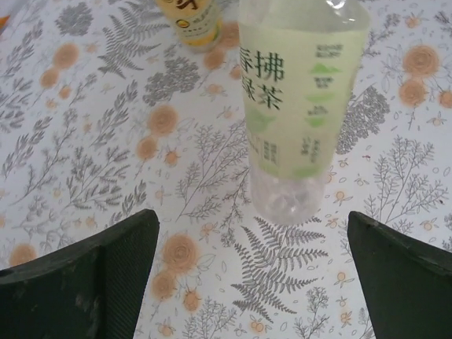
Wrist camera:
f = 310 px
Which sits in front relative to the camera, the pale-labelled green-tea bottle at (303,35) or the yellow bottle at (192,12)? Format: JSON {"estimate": "pale-labelled green-tea bottle"}
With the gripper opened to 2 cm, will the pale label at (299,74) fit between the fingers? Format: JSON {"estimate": false}
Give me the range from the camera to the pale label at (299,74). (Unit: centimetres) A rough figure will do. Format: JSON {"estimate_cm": 13}
